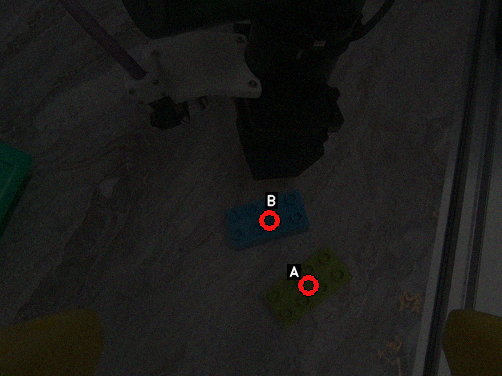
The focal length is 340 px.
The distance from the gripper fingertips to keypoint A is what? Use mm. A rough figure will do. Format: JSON {"value_mm": 174}
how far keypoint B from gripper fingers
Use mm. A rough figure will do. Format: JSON {"value_mm": 182}
